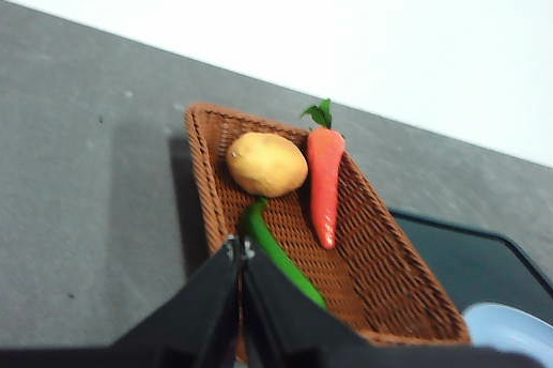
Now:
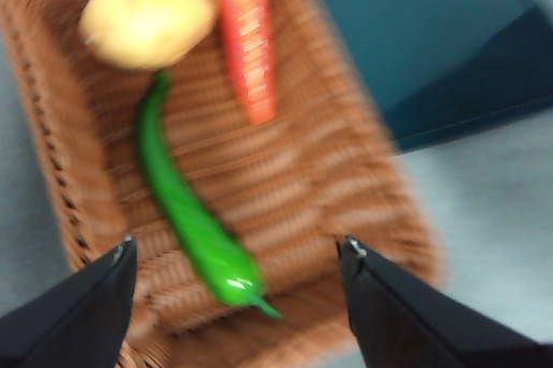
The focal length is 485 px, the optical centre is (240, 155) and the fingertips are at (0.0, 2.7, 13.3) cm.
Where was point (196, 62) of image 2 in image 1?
[285, 206]
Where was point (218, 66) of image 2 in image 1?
[301, 214]
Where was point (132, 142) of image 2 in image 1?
[239, 227]
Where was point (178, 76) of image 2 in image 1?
[273, 209]
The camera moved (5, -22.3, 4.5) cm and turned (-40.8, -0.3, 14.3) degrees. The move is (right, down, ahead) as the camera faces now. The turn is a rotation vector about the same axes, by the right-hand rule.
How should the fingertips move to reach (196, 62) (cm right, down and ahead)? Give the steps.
In image 1: (285, 206)
Lens distortion: small
Without the rotation = (285, 206) rotated by (40.8, 0.3, -14.3) degrees = (260, -196)
Disparity in y = -196 - 62 = -258 px
Pixels from centre = -196 - 155 = -351 px
Depth = (focal length · move down - pixels from centre · move ahead) / disparity = (485 · (-22.3) - (-351) · 4.5) / (-258) = (-10815.5 - (-1579.5)) / (-258) = -9236 / (-258) = 35.8 cm
Right of the camera = (x - centre x) · depth / focal length = (196 - 240) · 35.8 / 485 = -3.2 cm
Down from the camera = (y - centre y) · depth / focal length = (62 - 155) · 35.8 / 485 = -6.9 cm
Offset = (right, down, depth) - fingertips = (-3.2, -6.9, 35.8) - (0.0, 2.7, 13.3) = (-3.2, -9.6, 22.5) cm
Between the fingers? no
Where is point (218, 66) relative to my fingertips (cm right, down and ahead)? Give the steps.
In image 1: (301, 214)
Lens distortion: small
Without the rotation = (301, 214) rotated by (40.8, 0.3, -14.3) degrees = (281, -190)
Disparity in y = -190 - 66 = -256 px
Pixels from centre = -190 - 155 = -345 px
Depth = (focal length · move down - pixels from centre · move ahead) / disparity = (485 · (-22.3) - (-345) · 4.5) / (-256) = (-10815.5 - (-1552.5)) / (-256) = -9263 / (-256) = 36.2 cm
Right of the camera = (x - centre x) · depth / focal length = (218 - 240) · 36.2 / 485 = -1.6 cm
Down from the camera = (y - centre y) · depth / focal length = (66 - 155) · 36.2 / 485 = -6.6 cm
Offset = (right, down, depth) - fingertips = (-1.6, -6.6, 36.2) - (0.0, 2.7, 13.3) = (-1.6, -9.3, 22.9) cm
Between the fingers? no
